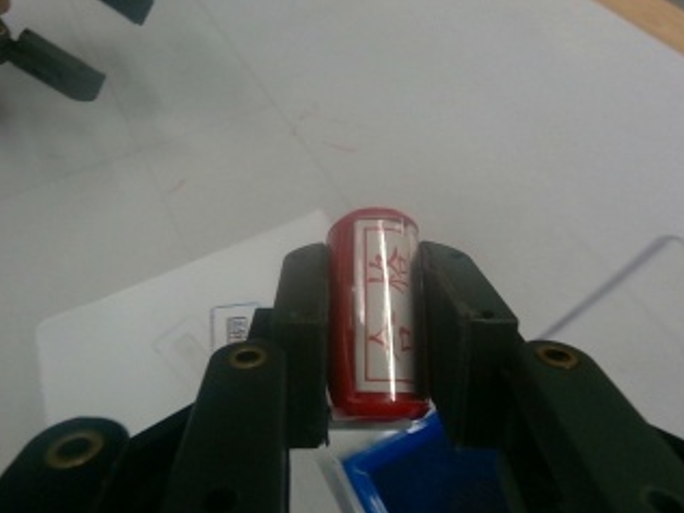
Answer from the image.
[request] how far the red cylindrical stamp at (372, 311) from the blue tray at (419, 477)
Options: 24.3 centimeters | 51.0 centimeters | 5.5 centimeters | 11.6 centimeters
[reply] 11.6 centimeters
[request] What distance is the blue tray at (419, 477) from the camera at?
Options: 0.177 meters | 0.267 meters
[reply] 0.177 meters
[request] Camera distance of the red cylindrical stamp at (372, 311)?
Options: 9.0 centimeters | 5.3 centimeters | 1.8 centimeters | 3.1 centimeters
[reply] 9.0 centimeters
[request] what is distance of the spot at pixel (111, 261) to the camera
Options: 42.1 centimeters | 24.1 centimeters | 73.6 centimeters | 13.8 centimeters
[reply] 24.1 centimeters
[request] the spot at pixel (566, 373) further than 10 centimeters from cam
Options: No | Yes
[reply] No
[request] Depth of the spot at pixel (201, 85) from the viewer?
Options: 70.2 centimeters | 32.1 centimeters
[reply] 32.1 centimeters
